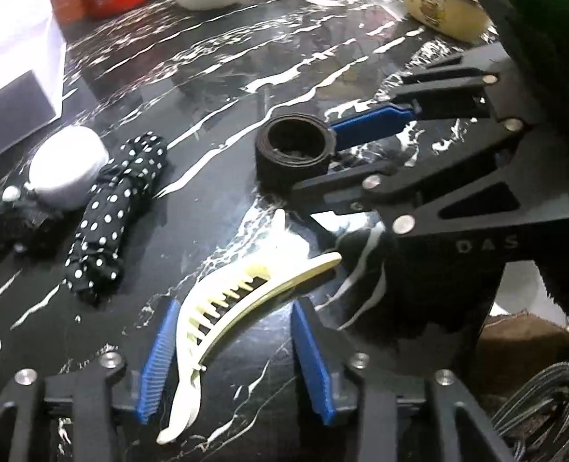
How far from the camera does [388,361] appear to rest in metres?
0.123

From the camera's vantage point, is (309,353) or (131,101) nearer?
(309,353)

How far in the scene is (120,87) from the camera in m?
0.210

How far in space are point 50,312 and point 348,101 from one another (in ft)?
0.792

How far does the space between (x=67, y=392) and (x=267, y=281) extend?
0.309 feet

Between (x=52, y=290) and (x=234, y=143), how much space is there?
14.1 cm

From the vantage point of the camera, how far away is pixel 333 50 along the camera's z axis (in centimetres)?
24.7

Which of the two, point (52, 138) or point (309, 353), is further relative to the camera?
point (52, 138)

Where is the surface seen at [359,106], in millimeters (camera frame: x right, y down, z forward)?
(59, -92, 205)

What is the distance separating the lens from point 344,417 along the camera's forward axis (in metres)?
0.066

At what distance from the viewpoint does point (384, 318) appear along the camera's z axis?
13.2 cm

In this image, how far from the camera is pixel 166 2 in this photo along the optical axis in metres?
0.328

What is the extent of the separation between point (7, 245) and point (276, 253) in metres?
0.165

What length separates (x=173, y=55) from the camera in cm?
23.6

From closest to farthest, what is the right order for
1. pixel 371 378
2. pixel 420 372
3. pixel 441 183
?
pixel 371 378, pixel 441 183, pixel 420 372

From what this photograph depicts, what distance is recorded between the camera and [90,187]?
5.33 inches

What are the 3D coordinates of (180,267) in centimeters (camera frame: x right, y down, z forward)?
(-5.0, 1.8, 13.8)

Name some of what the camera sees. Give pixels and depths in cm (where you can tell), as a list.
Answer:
- black marble table [226,59]: 23.0 cm
- cream hair clip [242,300]: 12.8 cm
- belt [295,151]
